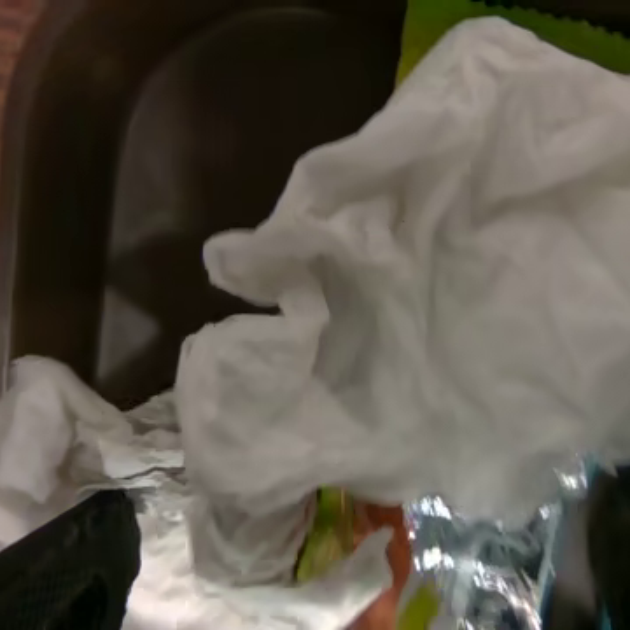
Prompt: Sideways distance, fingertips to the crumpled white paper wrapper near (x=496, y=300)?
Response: right by 21 millimeters

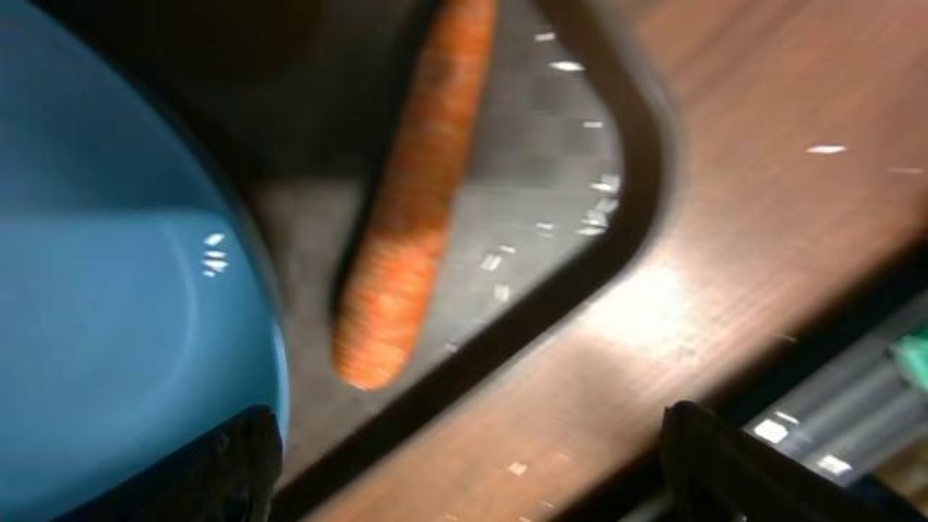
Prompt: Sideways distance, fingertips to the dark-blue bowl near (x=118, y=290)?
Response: left by 114 millimeters

